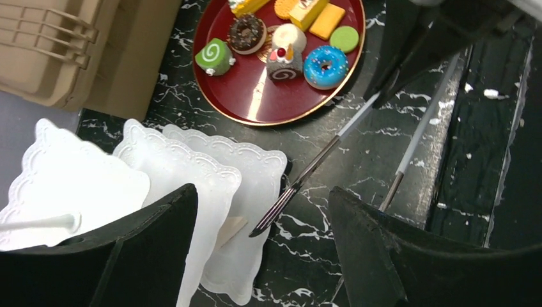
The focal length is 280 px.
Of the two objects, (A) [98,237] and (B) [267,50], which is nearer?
(A) [98,237]

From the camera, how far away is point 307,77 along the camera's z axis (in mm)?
431

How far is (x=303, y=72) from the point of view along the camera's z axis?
17.18 inches

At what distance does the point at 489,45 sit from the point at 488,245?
274mm

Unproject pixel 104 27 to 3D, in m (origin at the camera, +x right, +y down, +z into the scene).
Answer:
(-0.234, -0.186, 0.396)

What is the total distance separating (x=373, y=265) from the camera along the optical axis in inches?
3.38

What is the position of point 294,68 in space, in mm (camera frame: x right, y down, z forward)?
(45, -136, 428)

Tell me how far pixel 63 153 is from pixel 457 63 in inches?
19.63

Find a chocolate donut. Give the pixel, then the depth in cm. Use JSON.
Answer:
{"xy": [247, 31], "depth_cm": 48.2}

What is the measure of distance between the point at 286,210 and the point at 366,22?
1.077ft

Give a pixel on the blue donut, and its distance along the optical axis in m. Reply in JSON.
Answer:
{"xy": [326, 66], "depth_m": 0.438}

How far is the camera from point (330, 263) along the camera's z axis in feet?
1.35

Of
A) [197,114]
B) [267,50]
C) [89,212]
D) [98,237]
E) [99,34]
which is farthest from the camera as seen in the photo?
[197,114]

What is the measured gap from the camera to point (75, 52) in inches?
14.74

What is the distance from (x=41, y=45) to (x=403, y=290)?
1.541 feet

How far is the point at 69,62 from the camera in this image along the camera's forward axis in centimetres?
37.0

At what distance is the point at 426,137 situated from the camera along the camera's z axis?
39.2 centimetres

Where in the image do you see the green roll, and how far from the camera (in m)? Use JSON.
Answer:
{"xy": [214, 57], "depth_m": 0.479}

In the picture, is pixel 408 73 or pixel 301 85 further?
pixel 301 85

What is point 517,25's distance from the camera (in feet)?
1.23
